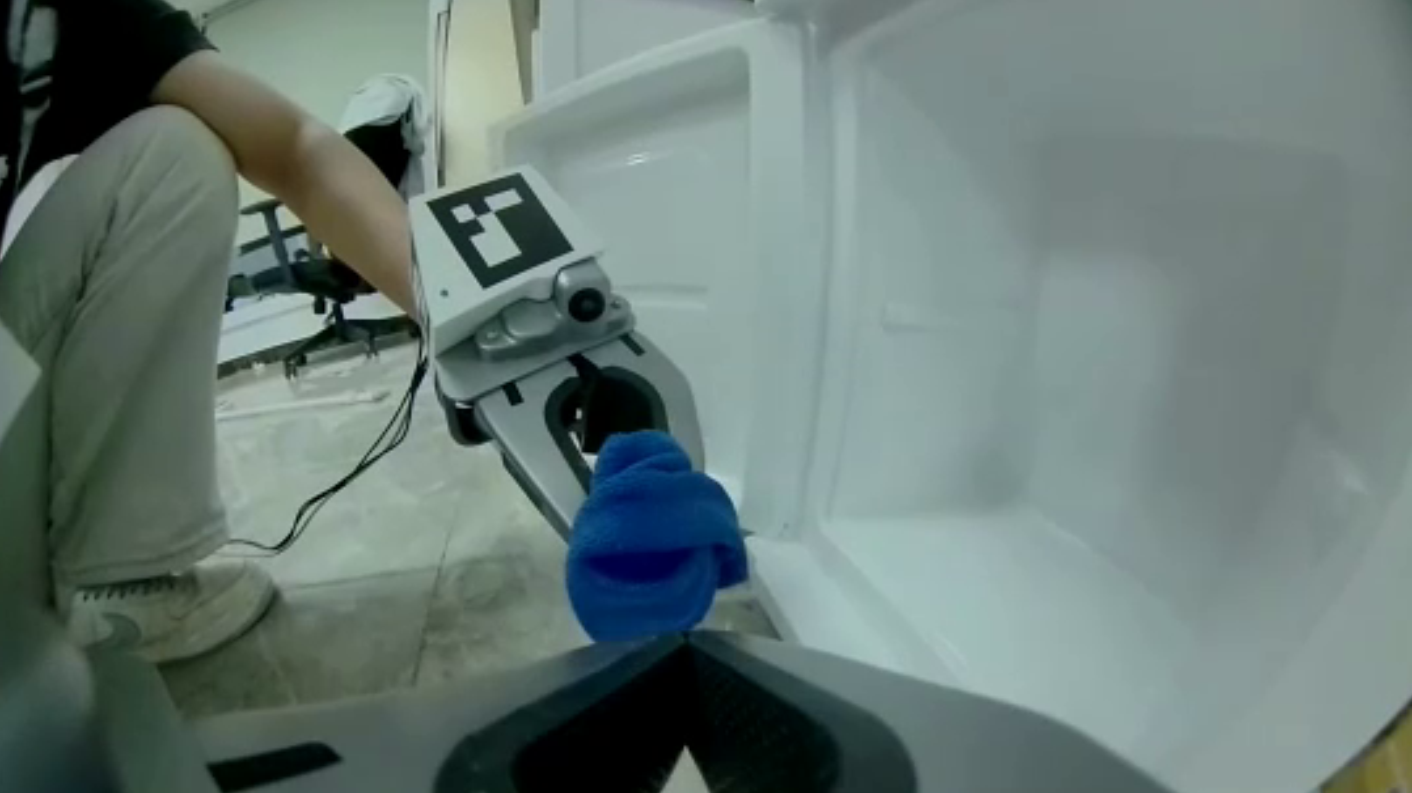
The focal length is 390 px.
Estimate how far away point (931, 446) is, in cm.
25.0
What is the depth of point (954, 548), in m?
0.240
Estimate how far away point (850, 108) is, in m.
0.163
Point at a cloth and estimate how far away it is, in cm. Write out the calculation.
Pixel: (653, 540)
Endpoints: (568, 540), (740, 527)
Size in the image = sqrt((740 - 568)**2 + (540 - 527)**2) = 172 px
Actual size ~ 5.8 cm
Distance = focal length * actual size / size in the image = 390 * 5.8 / 172 = 13.2 cm
